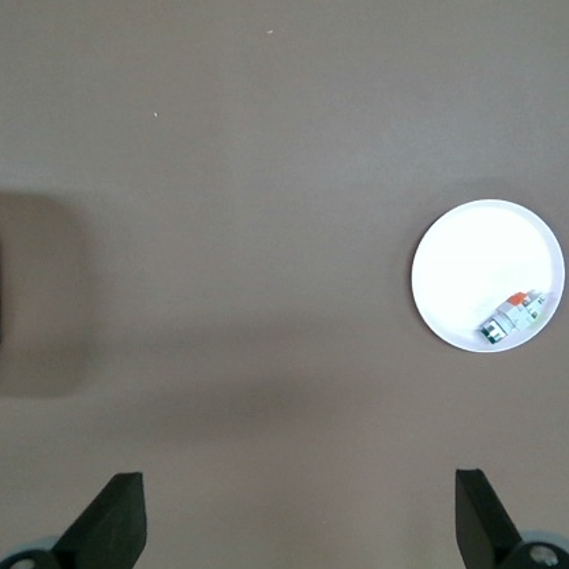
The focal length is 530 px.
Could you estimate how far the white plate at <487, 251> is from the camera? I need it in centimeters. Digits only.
64.3

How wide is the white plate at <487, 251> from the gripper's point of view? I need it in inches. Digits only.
7.2

